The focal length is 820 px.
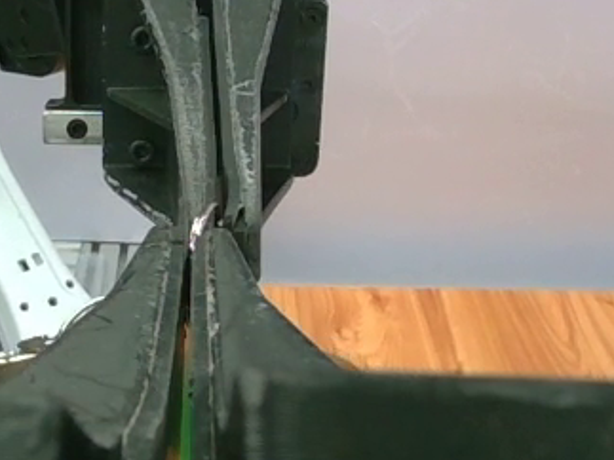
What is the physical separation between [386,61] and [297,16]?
1.813 ft

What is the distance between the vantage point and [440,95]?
0.779 m

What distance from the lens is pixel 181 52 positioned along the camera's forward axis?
170 mm

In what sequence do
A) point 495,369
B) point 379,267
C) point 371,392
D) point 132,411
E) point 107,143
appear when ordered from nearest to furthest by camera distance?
point 371,392 → point 132,411 → point 107,143 → point 495,369 → point 379,267

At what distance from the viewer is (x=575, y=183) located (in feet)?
2.785

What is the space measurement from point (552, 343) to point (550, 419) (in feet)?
2.592

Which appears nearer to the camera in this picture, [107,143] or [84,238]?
[107,143]

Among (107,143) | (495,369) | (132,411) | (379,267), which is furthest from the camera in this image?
(379,267)

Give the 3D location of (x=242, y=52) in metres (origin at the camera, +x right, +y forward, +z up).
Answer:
(-0.014, 0.173, 0.038)

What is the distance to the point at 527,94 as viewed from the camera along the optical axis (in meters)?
0.786

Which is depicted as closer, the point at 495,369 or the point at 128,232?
the point at 495,369

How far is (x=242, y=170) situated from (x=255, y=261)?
1.8cm

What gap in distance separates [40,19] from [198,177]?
0.195m

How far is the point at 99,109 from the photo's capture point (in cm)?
22.4

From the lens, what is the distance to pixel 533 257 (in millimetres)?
895

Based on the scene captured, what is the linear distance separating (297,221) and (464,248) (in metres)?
0.177

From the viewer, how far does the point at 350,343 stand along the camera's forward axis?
2.510 feet

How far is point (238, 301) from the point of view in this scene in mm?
106

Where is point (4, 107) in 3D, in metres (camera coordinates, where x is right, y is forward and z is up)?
(-0.290, 0.745, 0.117)

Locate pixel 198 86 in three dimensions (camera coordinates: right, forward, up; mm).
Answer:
(-23, 166, 30)

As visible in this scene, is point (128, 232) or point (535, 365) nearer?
point (535, 365)

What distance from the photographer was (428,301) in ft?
2.703

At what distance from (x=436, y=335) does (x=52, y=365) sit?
2.355 ft
